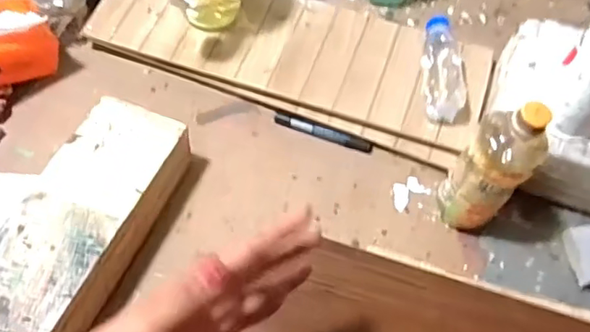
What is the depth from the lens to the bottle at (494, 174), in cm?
60.4
